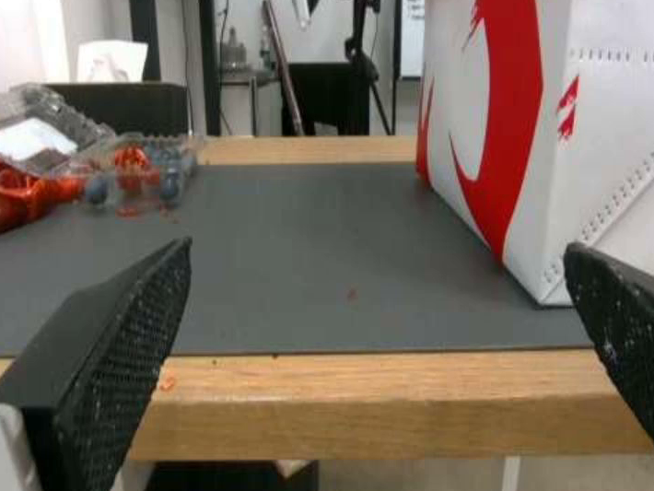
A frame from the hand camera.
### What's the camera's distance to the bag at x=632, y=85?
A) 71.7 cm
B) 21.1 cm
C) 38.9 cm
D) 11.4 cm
B

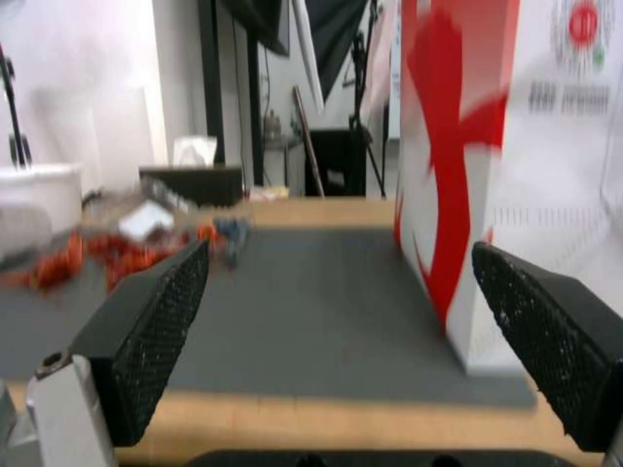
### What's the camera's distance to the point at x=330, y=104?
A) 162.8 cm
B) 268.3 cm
B

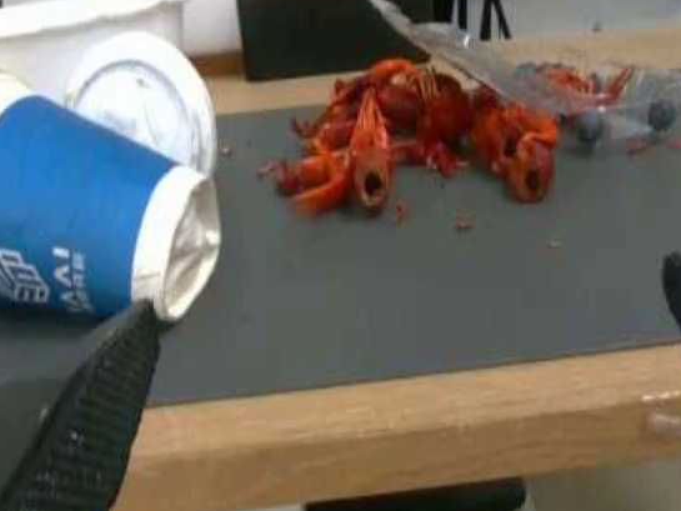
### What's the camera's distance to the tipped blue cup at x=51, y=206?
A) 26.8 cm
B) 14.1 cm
A

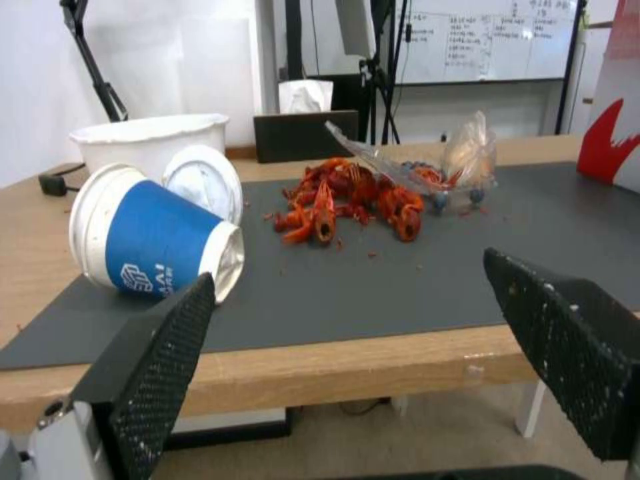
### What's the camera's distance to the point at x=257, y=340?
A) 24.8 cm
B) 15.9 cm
A

